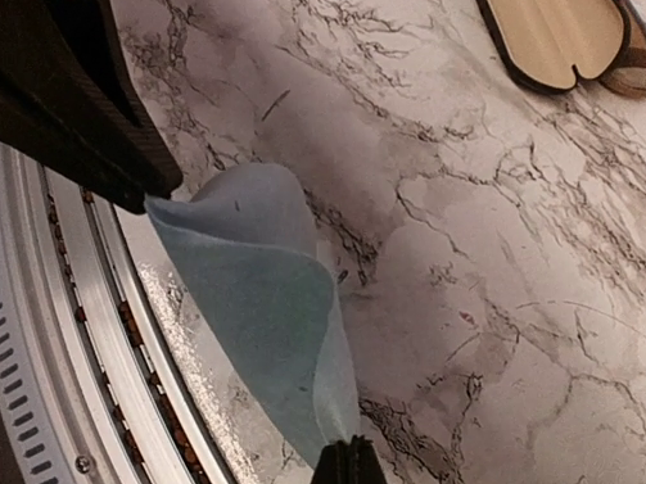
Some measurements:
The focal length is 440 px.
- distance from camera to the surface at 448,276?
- Approximately 9.1 inches
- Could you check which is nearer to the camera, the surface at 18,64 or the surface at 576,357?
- The surface at 18,64
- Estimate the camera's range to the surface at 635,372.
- Approximately 8.0 inches
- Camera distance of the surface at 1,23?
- Approximately 2.5 inches
